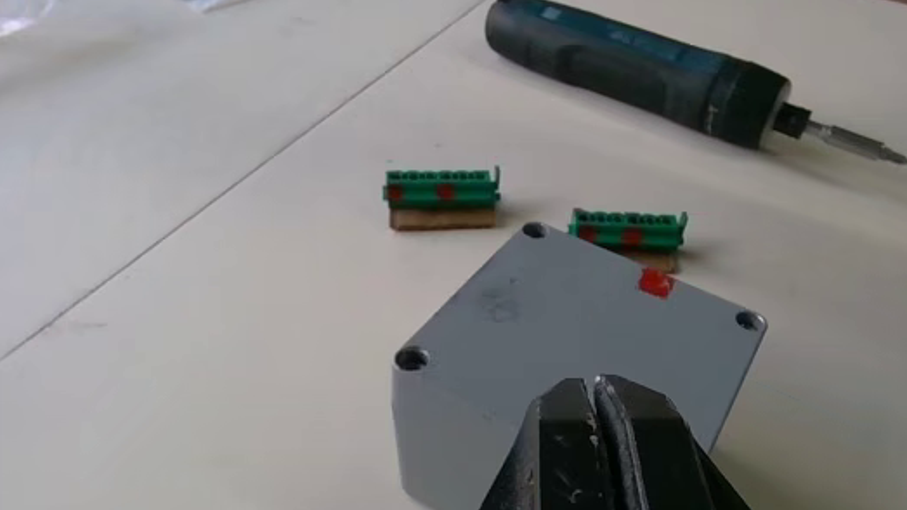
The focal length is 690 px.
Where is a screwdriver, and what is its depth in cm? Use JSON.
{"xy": [725, 98], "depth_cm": 33.8}
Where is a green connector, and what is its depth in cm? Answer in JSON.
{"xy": [614, 229], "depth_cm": 27.9}
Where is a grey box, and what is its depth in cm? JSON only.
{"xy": [555, 307], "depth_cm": 18.5}
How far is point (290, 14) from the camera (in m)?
0.405
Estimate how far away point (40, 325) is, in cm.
23.1
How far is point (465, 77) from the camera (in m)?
0.379
